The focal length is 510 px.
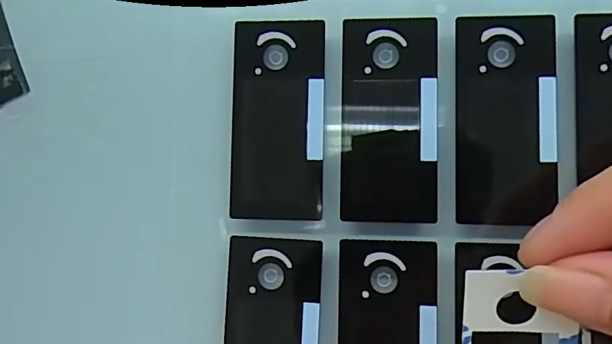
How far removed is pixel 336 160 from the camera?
0.15m

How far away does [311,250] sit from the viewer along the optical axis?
0.15 metres

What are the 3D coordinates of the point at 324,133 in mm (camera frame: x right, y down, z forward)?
(5, -11, 150)

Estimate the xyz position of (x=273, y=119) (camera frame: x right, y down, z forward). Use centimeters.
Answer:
(-1.0, -1.6, 15.2)

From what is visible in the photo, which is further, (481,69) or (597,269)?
(481,69)

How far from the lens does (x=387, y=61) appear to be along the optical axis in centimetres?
15.0

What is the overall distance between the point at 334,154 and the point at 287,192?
0.059ft

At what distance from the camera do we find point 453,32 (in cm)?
14.8

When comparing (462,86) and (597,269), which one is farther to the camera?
(462,86)

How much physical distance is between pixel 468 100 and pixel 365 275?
0.192 feet

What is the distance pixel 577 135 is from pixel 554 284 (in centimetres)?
5.0

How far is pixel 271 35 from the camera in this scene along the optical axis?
0.15 m

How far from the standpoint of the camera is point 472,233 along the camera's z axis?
0.471ft

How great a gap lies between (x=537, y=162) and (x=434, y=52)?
4.3 centimetres

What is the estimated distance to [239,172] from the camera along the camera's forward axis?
0.496 feet

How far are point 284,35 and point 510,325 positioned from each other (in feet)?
0.33

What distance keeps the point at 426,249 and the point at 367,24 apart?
0.07 meters

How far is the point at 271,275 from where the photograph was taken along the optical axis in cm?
14.8

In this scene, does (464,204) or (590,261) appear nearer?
(590,261)

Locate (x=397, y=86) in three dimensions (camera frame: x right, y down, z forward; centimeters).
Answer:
(2.7, -2.5, 14.8)

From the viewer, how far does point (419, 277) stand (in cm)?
14.4
